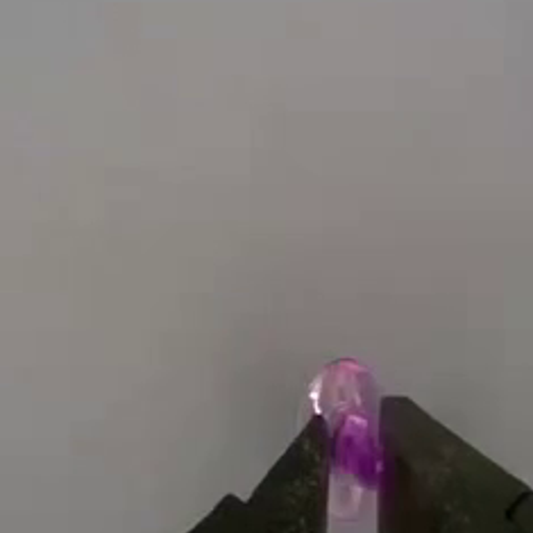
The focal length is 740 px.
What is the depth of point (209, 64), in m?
0.125
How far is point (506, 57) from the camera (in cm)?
12.5
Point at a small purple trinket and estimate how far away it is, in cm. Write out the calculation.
Position in the image: (343, 398)
Endpoints: (337, 362), (364, 504)
Apparent size = √((364 − 337)² + (504 − 362)²) = 145 px
Real size ≈ 2.3 cm
Distance = focal length × real size / apparent size = 740 × 2.3 / 145 = 11.7 cm
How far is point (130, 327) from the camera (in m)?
0.122
